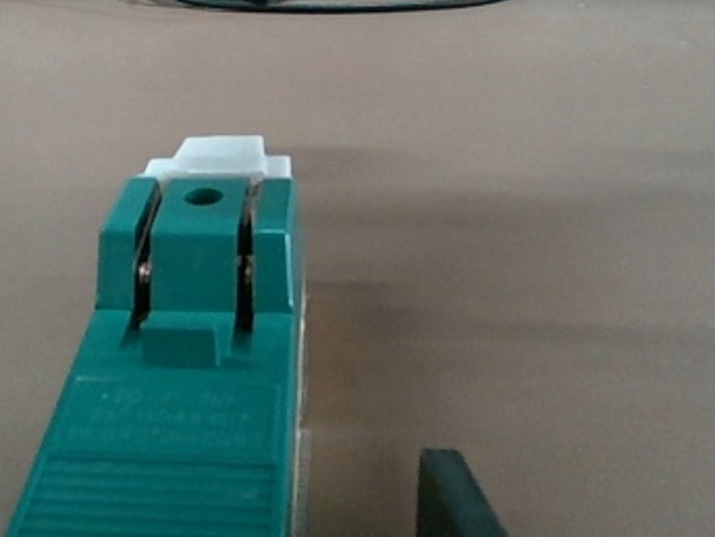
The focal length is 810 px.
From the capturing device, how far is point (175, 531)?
0.408 feet

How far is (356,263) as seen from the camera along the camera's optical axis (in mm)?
253

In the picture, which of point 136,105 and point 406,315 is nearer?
point 406,315

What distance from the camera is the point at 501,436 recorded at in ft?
0.628

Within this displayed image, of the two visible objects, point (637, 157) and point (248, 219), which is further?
point (637, 157)

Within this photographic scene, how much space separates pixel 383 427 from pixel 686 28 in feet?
1.318

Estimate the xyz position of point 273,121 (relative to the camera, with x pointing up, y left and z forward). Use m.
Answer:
(0.065, 0.037, 0.351)

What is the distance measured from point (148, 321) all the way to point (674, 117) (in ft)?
0.938

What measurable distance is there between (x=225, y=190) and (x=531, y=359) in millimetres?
91

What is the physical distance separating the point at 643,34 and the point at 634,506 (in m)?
0.374

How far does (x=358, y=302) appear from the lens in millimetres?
235

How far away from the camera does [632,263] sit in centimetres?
26.0

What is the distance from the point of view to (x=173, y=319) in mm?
161

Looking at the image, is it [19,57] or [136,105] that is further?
[19,57]

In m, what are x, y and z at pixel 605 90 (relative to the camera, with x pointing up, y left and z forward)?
(0.085, -0.117, 0.395)

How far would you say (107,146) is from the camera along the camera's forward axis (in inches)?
12.73

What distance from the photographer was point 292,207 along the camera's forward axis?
0.181 meters
